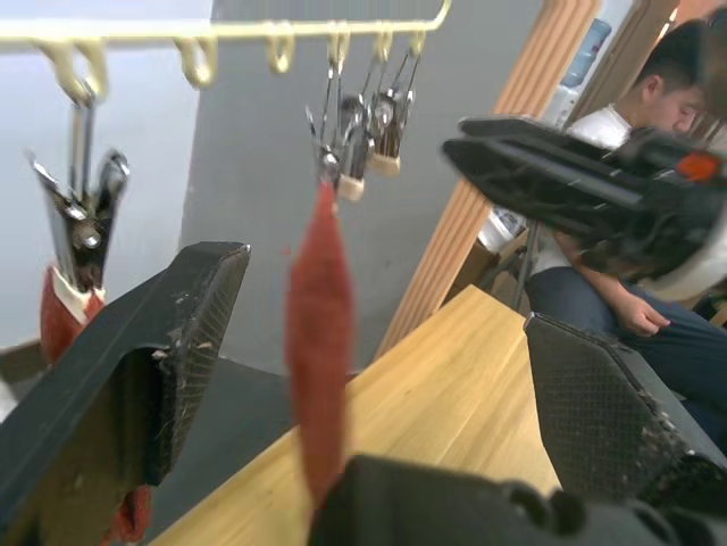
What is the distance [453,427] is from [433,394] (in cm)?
4.0

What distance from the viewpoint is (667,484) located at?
62 millimetres

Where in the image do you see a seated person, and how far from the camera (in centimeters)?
(671,69), 91.5 centimeters

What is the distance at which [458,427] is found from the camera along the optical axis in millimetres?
416

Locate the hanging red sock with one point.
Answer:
[317,377]

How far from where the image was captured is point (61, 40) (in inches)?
4.43

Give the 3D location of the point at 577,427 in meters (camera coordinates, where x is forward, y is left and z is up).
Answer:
(0.080, -0.039, -0.028)

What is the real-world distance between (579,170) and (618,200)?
17 millimetres

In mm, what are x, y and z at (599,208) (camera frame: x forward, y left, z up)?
(161, -85, 23)

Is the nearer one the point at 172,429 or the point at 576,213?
the point at 172,429

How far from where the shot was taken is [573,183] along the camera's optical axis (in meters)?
0.16

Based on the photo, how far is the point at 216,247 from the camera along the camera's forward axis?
8.7 centimetres

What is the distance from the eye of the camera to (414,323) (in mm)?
578

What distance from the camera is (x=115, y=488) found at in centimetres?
6.0

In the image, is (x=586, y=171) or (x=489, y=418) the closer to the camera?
(x=586, y=171)

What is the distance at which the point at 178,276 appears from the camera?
0.244 ft

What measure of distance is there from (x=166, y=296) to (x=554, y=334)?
0.247 ft

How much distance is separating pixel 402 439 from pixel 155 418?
35.3 cm

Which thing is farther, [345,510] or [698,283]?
[698,283]
